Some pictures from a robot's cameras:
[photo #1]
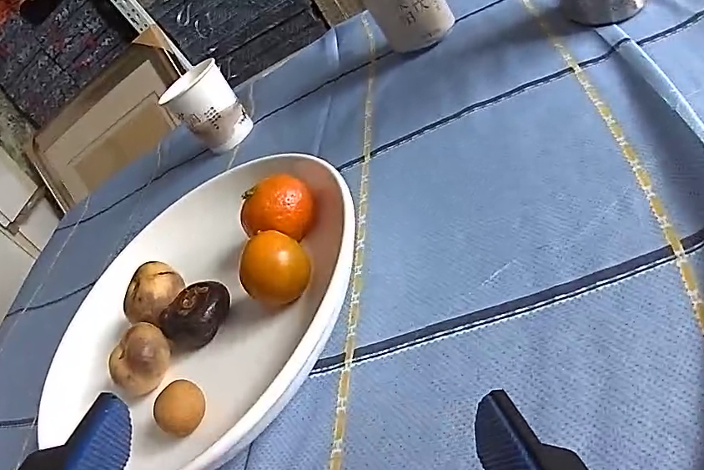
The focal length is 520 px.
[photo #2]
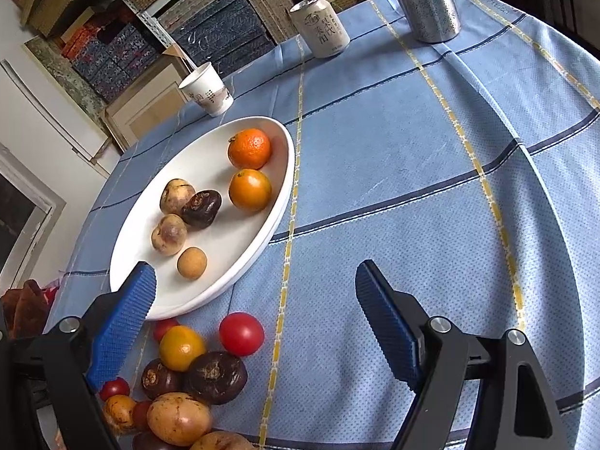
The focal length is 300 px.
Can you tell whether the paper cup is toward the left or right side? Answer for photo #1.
Left
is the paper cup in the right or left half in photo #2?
Left
